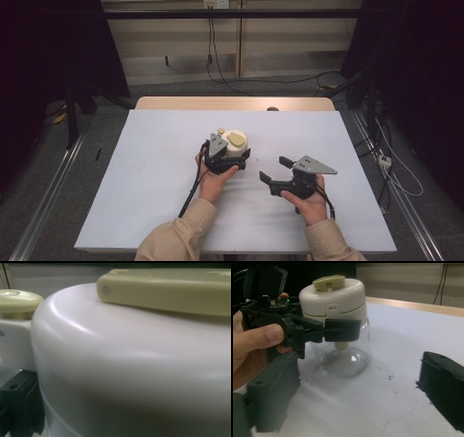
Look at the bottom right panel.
[request] Let me check the distance from the surface at x=416, y=294 to the cream plastic lid at x=330, y=299.
A. 144.1 centimetres
B. 78.5 centimetres
[reply] A
[request] Let me check the distance from the surface at x=391, y=294 to the pale yellow flat handle at x=329, y=281.
A. 83.9 centimetres
B. 273.0 centimetres
C. 46.5 centimetres
D. 151.4 centimetres
[reply] D
[request] Let me check the distance from the surface at x=407, y=297 to the surface at x=261, y=423.
A. 158.1 centimetres
B. 28.5 centimetres
C. 50.4 centimetres
D. 89.3 centimetres
[reply] A
[request] Let me check the distance from the surface at x=392, y=388 to the surface at x=434, y=362.
A. 6.1 centimetres
B. 3.3 centimetres
C. 11.6 centimetres
[reply] C
